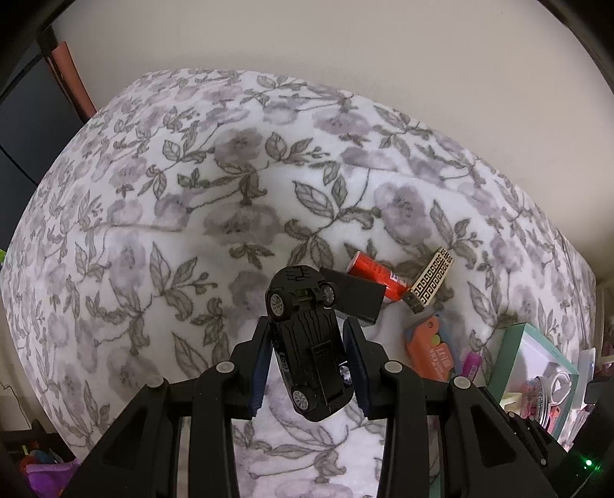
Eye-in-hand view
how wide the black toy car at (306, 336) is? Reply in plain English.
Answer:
That'd be about 3.2 cm.
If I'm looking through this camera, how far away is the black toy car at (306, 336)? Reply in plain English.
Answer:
The camera is 10.3 cm from the black toy car at (306, 336).
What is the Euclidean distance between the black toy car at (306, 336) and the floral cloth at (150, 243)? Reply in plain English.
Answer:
Around 19.6 cm, point to point.
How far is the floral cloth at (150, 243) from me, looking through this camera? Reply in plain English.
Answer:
Roughly 20.3 cm.
